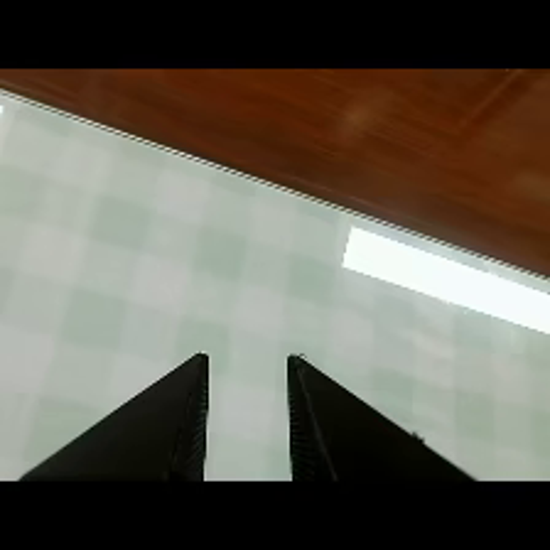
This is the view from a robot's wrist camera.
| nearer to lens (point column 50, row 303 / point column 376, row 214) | point column 50, row 303 |
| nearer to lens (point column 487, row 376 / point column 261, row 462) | point column 261, row 462 |
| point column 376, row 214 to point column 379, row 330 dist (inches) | 4.2 |
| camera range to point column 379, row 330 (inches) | 18.4 |
